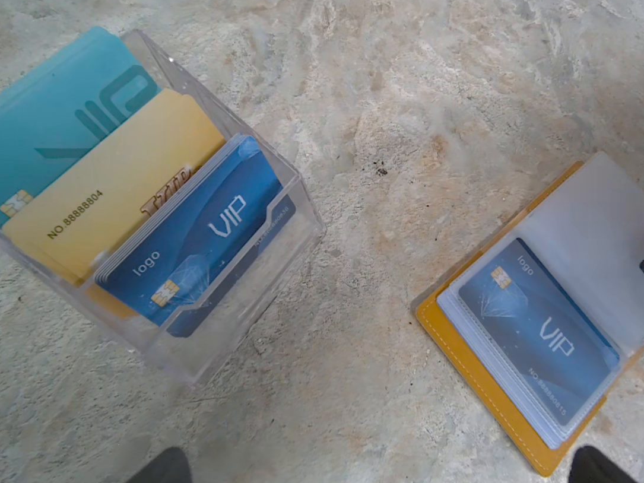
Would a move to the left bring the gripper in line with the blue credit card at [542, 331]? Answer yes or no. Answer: No
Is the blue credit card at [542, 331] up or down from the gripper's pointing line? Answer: It's down in the gripper's frame.
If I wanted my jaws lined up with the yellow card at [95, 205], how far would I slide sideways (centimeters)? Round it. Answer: My estimate is 12 cm to the left.
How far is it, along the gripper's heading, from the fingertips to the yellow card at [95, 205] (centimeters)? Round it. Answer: 10 cm more.
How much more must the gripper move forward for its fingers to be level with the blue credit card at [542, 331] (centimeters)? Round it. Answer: Approx. 12 cm.
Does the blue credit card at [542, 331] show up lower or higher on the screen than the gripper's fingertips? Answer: In the camera image, the blue credit card at [542, 331] appears higher than the gripper's fingertips.
